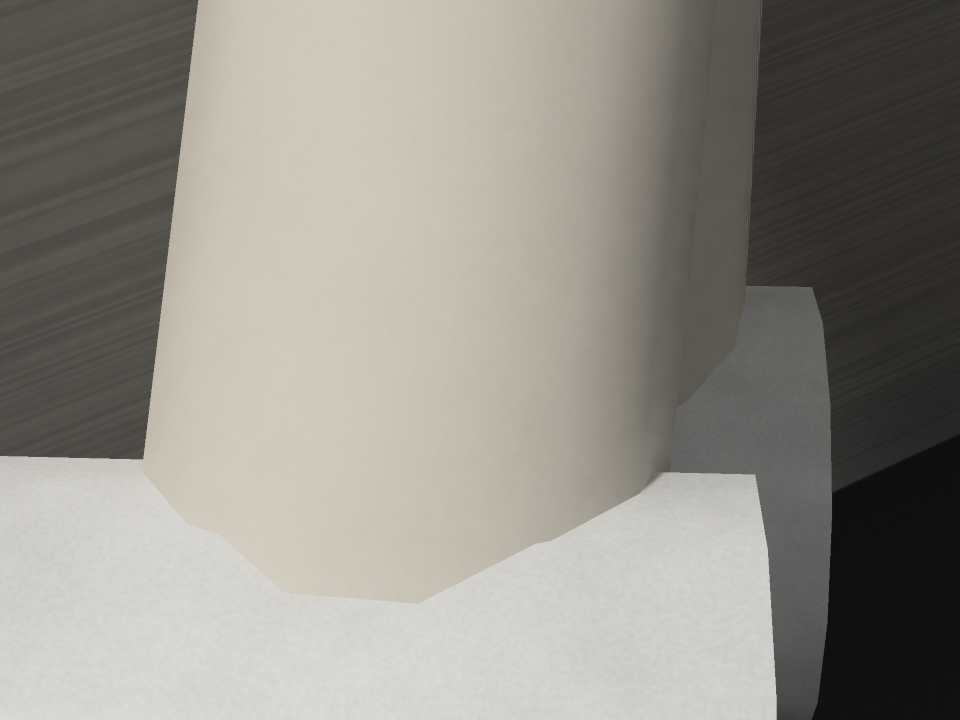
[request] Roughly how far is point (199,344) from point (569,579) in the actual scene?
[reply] About 5.8 cm, straight-line.
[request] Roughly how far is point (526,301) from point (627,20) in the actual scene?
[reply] About 4.0 cm, straight-line.
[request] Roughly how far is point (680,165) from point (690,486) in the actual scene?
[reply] About 4.4 cm, straight-line.
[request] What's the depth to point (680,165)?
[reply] The depth is 25.8 cm.
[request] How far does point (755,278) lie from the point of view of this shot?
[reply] Around 57.5 cm.
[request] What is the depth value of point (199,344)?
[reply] Estimated at 24.7 cm.
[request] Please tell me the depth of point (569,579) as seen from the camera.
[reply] Its depth is about 23.4 cm.
